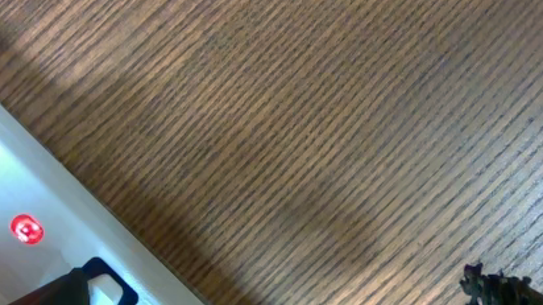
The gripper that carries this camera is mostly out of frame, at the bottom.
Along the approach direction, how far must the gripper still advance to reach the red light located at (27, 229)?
0.010 m more.

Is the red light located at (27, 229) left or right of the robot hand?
Looks like left.

